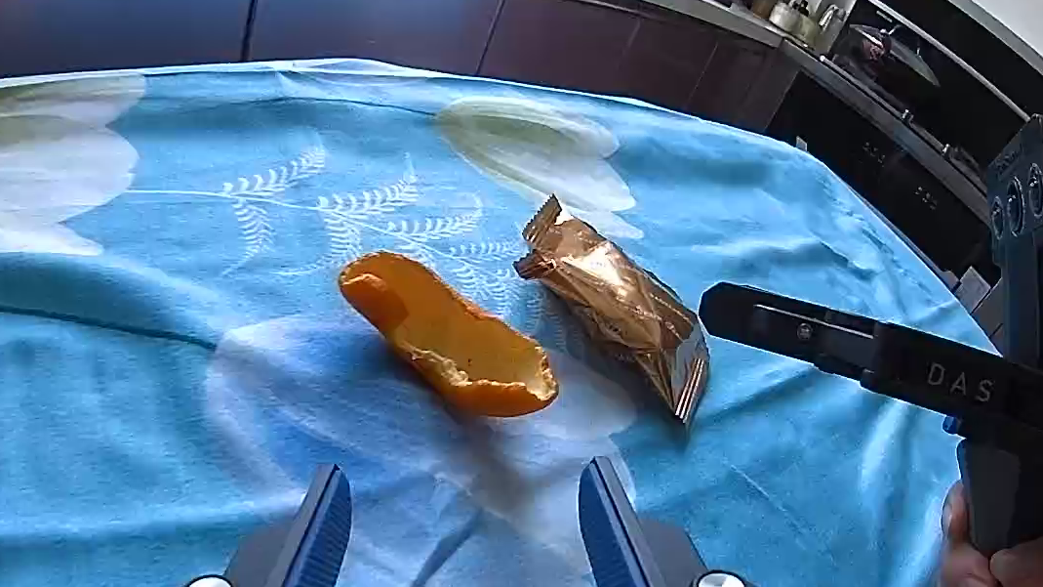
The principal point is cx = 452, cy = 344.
Please state where the brown foil snack wrapper is relative to the camera as three numbers (x, y, z) in mm, using axes x right, y down, z forward.
(64, -5, 228)

Determine the vector, in mm, from the camera's origin to the orange peel, with components along x right, y down, z forward.
(7, 14, 187)

